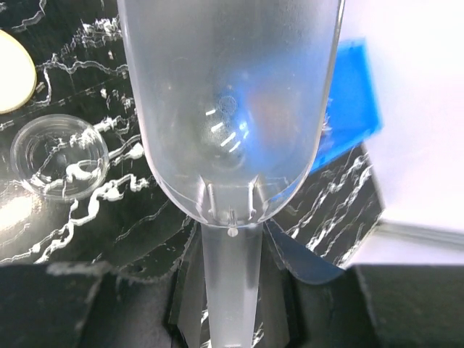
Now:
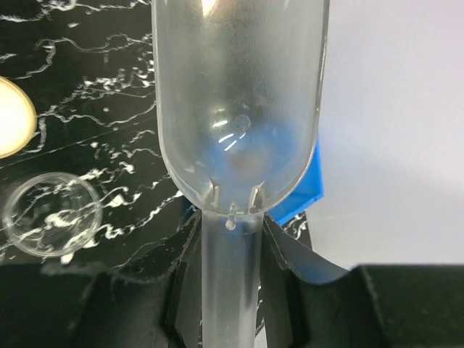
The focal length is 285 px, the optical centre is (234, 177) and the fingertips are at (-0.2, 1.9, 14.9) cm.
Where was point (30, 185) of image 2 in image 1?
[44, 136]
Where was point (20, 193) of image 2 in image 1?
[34, 143]
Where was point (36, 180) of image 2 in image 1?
[48, 129]
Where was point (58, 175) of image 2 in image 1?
[70, 124]
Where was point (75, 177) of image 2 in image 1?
[88, 125]
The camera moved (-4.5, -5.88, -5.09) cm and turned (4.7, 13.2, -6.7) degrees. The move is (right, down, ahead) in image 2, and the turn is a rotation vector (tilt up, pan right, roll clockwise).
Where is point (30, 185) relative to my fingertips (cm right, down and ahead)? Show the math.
Same point in image 1: (44, 136)
Lens distortion: small
Without the rotation = (44, 136) rotated by (-4.7, -13.2, 6.7) degrees = (-60, 123)
Parallax in x = -60 - 30 = -90 px
Pixels from centre = -60 - 234 = -294 px
Depth = (focal length · move right - pixels from centre · move ahead) / parallax = (285 · (-4.5) - (-294) · (-5.09)) / (-90) = (-1282.5 - 1496.46) / (-90) = -2778.96 / (-90) = 30.9 cm
Right of the camera ≈ -22.5 cm
Down from the camera ≈ 1.0 cm
From the fingertips = (right, down, depth) - fingertips = (-22.5, 1.0, 30.9) - (-0.2, 1.9, 14.9) = (-22.3, -0.9, 16.0) cm
Between the fingers? no
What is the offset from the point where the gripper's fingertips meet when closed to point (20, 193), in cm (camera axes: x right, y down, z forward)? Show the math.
Same point in image 1: (34, 143)
Lens distortion: small
Without the rotation = (34, 143) rotated by (-4.7, -13.2, 6.7) degrees = (-76, 129)
Parallax in x = -76 - 20 = -96 px
Pixels from centre = -76 - 234 = -310 px
Depth = (focal length · move right - pixels from centre · move ahead) / parallax = (285 · (-4.5) - (-310) · (-5.09)) / (-96) = (-1282.5 - 1577.9) / (-96) = -2860.4 / (-96) = 29.8 cm
Right of the camera ≈ -22.7 cm
Down from the camera ≈ 1.8 cm
From the fingertips = (right, down, depth) - fingertips = (-22.7, 1.8, 29.8) - (-0.2, 1.9, 14.9) = (-22.5, -0.1, 14.9) cm
Between the fingers? no
